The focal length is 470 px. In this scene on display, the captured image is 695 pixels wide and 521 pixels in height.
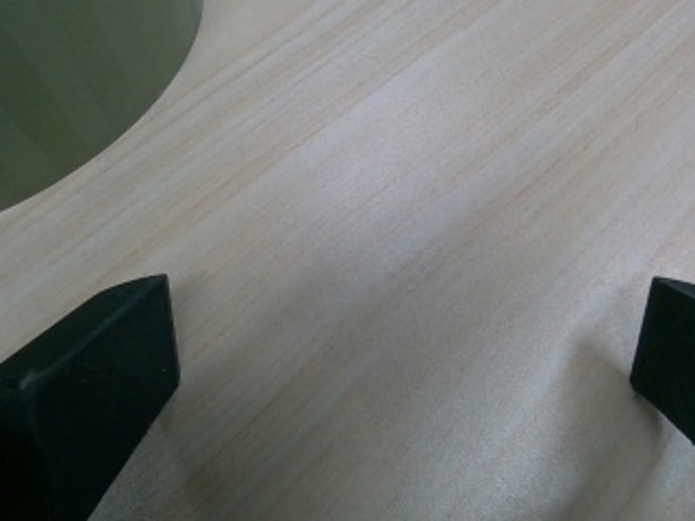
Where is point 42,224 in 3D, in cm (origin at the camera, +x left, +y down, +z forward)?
(7.4, -0.9, 11.6)

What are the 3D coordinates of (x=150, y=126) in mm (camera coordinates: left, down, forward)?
(53, -36, 129)

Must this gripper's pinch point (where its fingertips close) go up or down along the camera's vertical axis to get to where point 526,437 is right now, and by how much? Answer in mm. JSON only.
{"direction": "down", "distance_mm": 27}

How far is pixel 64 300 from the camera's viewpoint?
10.7 centimetres

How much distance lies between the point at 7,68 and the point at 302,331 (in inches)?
3.17

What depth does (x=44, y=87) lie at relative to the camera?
0.345 feet

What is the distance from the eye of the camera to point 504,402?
3.72 inches

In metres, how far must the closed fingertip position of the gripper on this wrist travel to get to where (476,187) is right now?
0.033

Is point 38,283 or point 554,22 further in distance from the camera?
point 554,22

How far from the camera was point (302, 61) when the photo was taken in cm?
13.9

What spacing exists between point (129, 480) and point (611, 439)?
0.094 metres

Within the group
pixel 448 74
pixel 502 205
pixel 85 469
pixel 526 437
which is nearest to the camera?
pixel 85 469

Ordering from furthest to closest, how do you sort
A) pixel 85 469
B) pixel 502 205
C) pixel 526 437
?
pixel 502 205 > pixel 526 437 > pixel 85 469

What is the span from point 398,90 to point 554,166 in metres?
0.048

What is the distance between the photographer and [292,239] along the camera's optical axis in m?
0.113

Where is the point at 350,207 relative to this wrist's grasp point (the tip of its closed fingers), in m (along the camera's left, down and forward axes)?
(0.012, -0.021, 0.003)

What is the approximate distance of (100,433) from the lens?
6.5cm

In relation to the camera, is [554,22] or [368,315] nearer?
[368,315]

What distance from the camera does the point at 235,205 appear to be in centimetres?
11.7

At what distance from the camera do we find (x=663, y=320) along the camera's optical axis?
0.254 feet

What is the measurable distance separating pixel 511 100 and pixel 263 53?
0.074 meters

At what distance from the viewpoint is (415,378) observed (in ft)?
0.319

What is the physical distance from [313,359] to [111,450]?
42 millimetres

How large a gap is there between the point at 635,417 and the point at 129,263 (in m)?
0.114

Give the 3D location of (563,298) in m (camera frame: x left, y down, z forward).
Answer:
(-0.049, 0.009, 0.104)

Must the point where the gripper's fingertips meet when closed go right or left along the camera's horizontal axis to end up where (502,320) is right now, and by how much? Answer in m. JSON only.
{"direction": "right", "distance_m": 0.021}

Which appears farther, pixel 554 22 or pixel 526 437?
pixel 554 22
